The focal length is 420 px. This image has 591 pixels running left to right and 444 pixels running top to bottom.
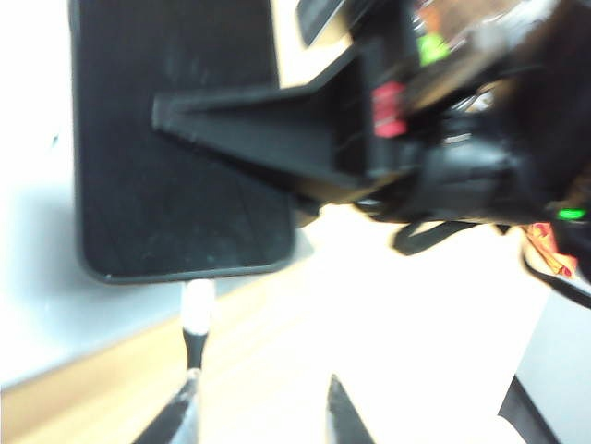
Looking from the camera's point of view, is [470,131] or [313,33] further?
[313,33]

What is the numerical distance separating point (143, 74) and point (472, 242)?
1.756 feet

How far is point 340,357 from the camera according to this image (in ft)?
0.978

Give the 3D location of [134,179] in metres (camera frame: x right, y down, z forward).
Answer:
(-0.062, -0.016, 0.154)

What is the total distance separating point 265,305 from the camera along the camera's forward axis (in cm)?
27.6

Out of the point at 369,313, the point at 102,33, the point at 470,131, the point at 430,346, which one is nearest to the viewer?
the point at 102,33

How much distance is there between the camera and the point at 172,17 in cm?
17.2

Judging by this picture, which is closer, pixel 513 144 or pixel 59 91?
pixel 513 144

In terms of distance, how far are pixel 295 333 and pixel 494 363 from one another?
279mm

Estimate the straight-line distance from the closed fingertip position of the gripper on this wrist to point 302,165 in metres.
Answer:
0.092

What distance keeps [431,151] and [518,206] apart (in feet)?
0.177

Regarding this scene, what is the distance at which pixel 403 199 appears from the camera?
18.4 cm

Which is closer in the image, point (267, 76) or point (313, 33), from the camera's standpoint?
point (267, 76)

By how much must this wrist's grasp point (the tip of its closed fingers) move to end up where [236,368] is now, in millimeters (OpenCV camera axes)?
(-28, 44, 143)

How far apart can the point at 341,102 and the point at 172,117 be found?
70 mm

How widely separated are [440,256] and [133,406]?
0.392m

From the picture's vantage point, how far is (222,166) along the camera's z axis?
0.169 metres

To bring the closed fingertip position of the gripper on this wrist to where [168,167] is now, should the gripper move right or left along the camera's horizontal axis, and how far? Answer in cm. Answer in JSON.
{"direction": "left", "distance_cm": 4.2}

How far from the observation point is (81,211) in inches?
5.66

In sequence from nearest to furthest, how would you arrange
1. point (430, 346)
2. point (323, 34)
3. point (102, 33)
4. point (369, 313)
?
point (102, 33) → point (323, 34) → point (369, 313) → point (430, 346)

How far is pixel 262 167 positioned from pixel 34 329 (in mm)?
109

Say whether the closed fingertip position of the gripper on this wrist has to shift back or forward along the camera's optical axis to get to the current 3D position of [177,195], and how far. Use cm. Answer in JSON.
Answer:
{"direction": "forward", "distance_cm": 6.4}

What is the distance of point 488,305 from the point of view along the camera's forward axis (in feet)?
1.696

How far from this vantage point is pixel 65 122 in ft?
0.722

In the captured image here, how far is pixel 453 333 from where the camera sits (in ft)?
1.393

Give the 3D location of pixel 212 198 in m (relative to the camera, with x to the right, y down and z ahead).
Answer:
(-0.036, -0.010, 0.164)

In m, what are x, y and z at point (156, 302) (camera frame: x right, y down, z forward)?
(-0.071, 0.038, 0.205)
